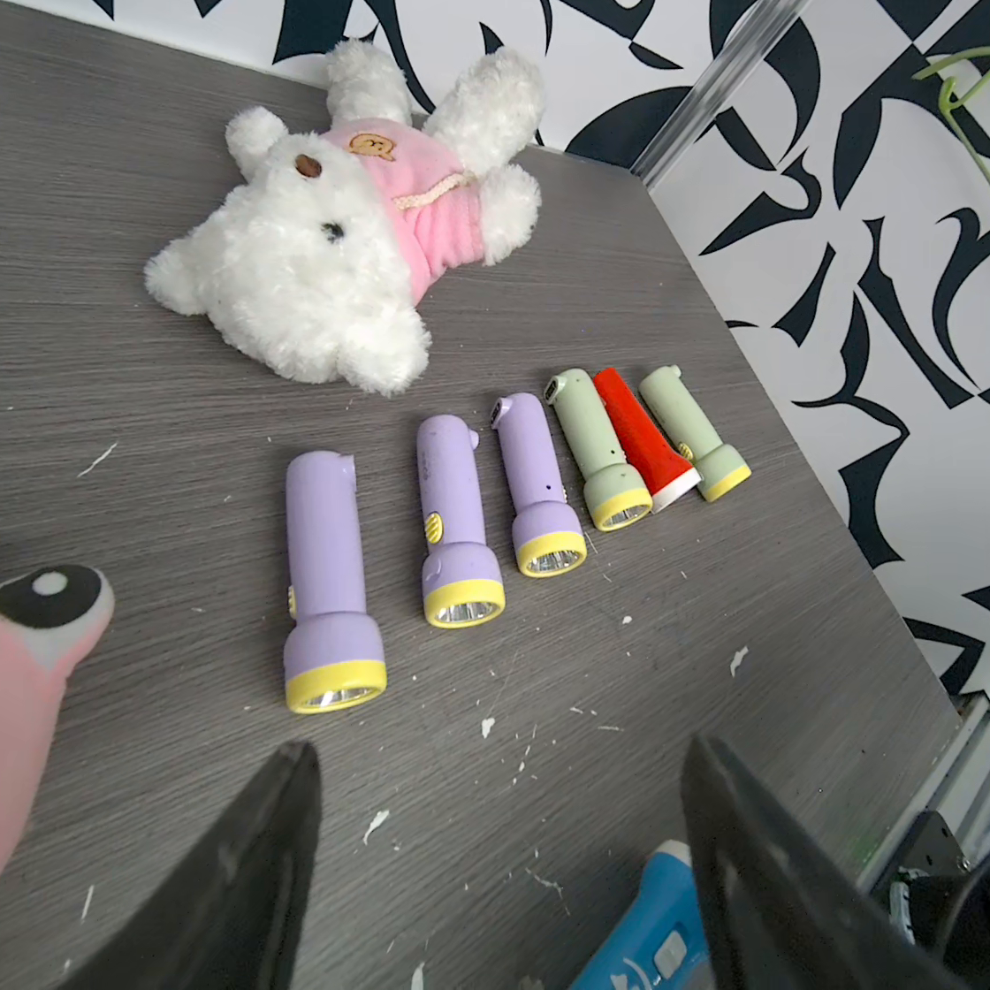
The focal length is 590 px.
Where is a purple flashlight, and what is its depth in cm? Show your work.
Location: (550, 542)
Edges: (515, 393), (556, 574)
Size in the image = sqrt((556 - 515)^2 + (574 - 393)^2) = 186 px
Real size ≈ 12.2 cm
Depth = focal length * real size / size in the image = 590 * 12.2 / 186 = 38.7 cm
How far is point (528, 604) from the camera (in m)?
0.387
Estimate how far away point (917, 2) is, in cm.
62.5
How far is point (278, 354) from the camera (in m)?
0.317
